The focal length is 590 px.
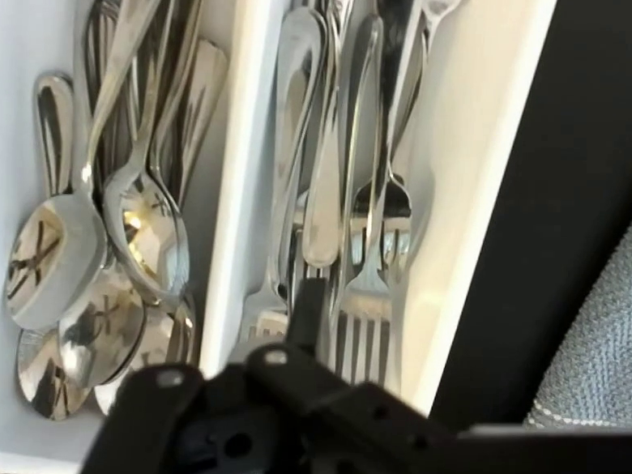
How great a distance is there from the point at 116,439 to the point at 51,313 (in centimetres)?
17.2

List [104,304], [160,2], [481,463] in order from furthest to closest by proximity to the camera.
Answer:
[104,304] → [160,2] → [481,463]

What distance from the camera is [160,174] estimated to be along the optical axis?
23.8 cm

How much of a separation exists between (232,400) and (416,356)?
16.4cm

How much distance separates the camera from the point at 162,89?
0.233 m

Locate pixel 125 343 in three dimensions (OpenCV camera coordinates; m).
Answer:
(-0.080, 0.046, 0.265)

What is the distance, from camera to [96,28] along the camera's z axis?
22.9cm

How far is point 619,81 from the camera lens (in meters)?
0.258

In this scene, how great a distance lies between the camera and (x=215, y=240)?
241 mm

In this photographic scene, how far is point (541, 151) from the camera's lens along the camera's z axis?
0.880 feet

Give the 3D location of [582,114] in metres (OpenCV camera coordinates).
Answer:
(0.122, -0.057, 0.263)

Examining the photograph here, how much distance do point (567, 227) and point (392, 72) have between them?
119 millimetres

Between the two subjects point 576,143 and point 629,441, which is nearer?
point 629,441

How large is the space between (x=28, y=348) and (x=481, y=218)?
0.652 feet

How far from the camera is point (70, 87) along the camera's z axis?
0.785ft

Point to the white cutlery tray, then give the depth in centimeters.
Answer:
[484, 114], 22.2 centimeters

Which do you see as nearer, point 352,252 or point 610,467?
point 610,467

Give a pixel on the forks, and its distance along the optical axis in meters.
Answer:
[364, 302], 0.274 meters

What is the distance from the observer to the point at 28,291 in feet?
0.817
